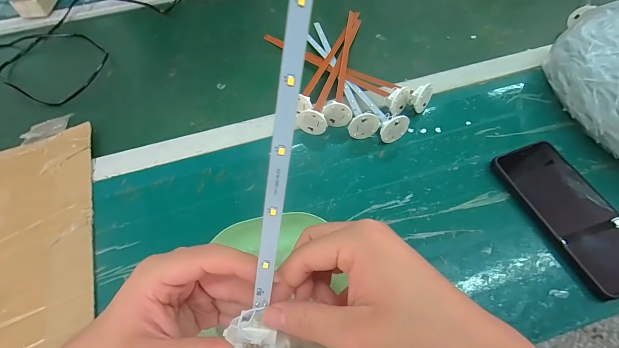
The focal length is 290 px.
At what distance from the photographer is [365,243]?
155mm

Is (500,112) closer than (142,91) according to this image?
Yes

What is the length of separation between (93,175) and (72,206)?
1.78 inches

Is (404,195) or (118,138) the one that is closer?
(404,195)

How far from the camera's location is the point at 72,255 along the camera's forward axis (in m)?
0.32

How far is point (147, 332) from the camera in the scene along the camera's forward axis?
16.9 centimetres

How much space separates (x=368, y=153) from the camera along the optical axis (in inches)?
14.54

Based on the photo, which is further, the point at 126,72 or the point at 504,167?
the point at 126,72

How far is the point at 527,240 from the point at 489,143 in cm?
12.5

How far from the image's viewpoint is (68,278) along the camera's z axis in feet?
1.01

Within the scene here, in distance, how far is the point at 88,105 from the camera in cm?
45.7

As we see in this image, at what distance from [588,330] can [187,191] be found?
1222mm

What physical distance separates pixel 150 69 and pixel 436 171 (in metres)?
0.49

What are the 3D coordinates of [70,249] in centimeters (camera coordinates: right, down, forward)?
(-26.0, 8.2, 31.8)

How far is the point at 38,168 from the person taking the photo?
1.233ft

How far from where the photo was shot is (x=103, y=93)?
472 mm

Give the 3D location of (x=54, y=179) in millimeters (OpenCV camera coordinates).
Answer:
(-322, 7, 369)

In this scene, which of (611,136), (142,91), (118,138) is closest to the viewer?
(611,136)

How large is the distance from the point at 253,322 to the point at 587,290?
0.31m

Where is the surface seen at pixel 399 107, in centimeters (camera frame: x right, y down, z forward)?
(11.9, -8.8, 38.9)

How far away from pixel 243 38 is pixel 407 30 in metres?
0.30

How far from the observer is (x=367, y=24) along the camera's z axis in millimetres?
537

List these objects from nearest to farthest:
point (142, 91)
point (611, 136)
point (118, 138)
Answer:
point (611, 136), point (118, 138), point (142, 91)
